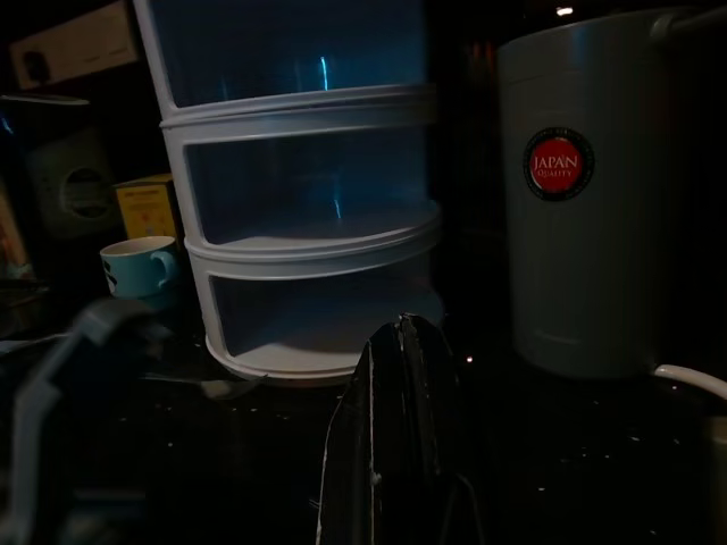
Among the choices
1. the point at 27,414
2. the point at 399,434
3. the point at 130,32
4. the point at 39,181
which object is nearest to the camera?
the point at 399,434

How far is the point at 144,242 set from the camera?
1.890 feet

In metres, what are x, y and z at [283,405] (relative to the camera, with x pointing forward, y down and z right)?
(0.350, 0.112, -0.064)

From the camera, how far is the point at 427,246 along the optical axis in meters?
0.374

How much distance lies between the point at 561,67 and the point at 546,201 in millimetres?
84

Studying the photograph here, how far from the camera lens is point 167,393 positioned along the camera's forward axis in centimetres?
37.6

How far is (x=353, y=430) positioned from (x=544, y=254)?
0.940 ft

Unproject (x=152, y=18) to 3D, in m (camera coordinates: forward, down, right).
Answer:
(0.319, -0.167, -0.149)

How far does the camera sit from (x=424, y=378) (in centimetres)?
8.1

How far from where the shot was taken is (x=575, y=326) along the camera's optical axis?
0.331m

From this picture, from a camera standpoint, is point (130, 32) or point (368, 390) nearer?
point (368, 390)

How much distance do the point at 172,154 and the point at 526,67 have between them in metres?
0.261

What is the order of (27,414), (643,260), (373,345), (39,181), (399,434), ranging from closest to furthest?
(399,434), (373,345), (27,414), (643,260), (39,181)

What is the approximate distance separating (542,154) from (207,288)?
0.271 meters

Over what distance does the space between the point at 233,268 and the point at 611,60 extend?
284mm

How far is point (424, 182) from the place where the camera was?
0.463 metres

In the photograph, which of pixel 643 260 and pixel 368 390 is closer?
pixel 368 390

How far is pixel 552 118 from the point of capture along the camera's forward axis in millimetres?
297

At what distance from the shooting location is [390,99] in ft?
1.047

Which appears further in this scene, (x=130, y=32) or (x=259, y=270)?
(x=130, y=32)

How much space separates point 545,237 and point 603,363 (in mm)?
102

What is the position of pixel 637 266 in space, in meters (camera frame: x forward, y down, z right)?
(0.310, 0.005, 0.181)

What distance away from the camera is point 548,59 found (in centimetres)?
29.0
